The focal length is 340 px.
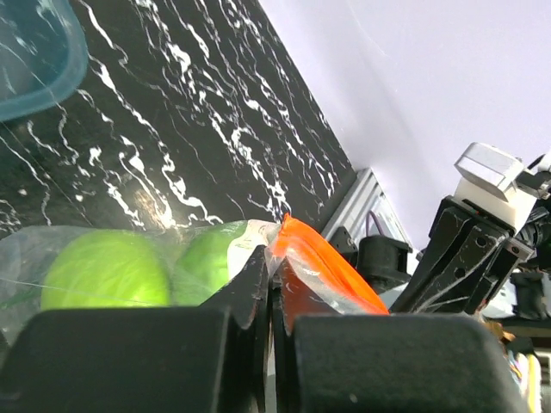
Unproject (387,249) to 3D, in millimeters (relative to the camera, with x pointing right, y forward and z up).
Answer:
(171, 516, -61)

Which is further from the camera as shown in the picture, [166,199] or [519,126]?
[519,126]

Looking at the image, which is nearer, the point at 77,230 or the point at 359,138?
the point at 77,230

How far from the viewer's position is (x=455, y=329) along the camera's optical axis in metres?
0.033

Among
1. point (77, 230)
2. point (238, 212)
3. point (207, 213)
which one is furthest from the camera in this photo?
point (238, 212)

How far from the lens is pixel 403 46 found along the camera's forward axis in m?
0.620

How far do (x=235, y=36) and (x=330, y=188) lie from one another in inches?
13.15

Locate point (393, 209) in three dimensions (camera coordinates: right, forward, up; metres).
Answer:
(0.298, 0.853, 0.001)

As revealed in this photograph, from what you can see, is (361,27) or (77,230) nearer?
(77,230)

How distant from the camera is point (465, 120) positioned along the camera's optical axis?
64.6 centimetres

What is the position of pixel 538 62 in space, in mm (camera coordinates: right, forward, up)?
(427, 542, 241)

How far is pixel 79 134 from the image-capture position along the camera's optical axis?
0.370 meters

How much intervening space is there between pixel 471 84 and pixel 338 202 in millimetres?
325

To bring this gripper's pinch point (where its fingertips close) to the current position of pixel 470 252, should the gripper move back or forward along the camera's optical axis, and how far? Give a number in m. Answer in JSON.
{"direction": "forward", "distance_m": 0.125}

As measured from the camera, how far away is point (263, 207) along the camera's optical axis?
0.546 meters

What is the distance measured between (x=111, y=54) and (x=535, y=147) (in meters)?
0.721

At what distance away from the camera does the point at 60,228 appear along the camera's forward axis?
1.113ft

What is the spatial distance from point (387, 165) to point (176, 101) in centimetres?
51.4

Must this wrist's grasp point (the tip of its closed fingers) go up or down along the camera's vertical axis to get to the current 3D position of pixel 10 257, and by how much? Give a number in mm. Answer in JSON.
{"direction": "down", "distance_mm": 24}

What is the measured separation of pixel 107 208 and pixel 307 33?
54.1cm

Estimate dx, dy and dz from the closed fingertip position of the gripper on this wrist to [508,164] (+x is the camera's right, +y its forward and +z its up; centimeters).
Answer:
(16.9, 9.1, 5.2)

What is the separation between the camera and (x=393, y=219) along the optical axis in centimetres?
85.1

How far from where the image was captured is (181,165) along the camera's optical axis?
1.490ft

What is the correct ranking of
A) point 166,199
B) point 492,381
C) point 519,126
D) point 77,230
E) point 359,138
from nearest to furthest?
1. point 492,381
2. point 77,230
3. point 166,199
4. point 519,126
5. point 359,138

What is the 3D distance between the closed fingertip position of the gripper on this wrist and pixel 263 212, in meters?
0.395

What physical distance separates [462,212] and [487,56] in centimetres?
44.3

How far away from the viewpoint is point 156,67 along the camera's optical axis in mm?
458
